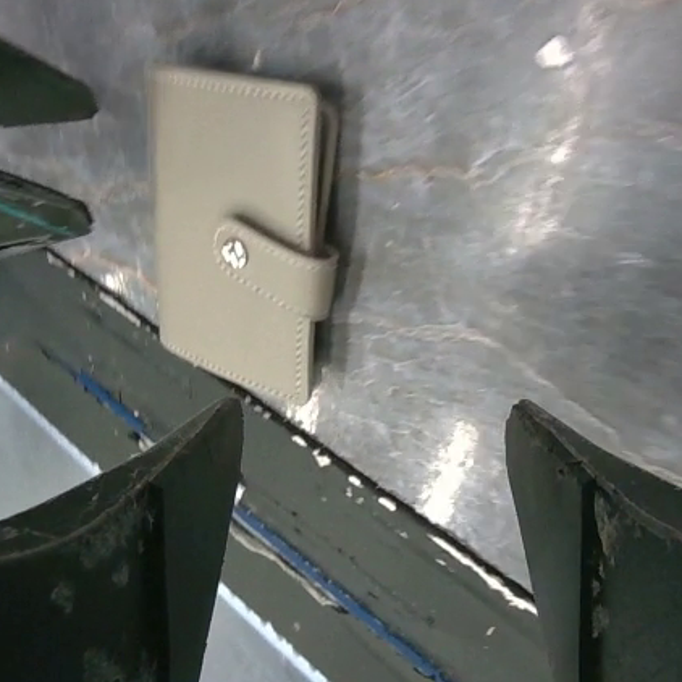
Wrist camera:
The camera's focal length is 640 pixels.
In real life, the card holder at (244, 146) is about 11 centimeters long.
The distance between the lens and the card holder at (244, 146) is 19 centimeters.
